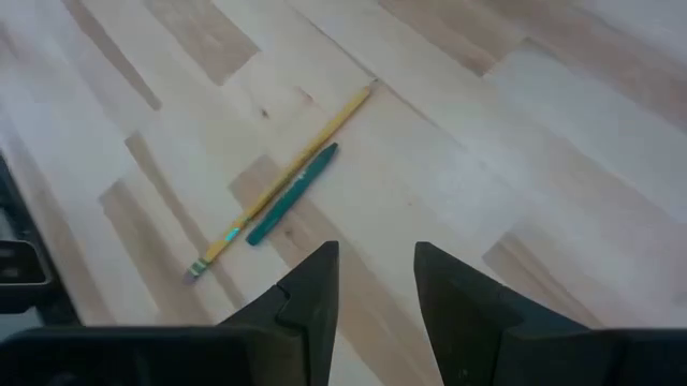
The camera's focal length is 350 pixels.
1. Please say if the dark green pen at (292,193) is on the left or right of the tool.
Left.
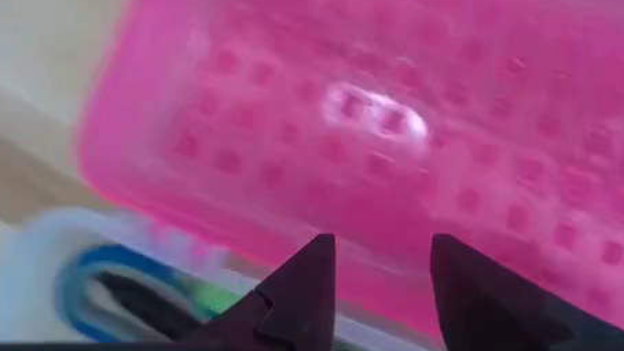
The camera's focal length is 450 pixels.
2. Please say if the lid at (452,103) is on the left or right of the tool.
Right.
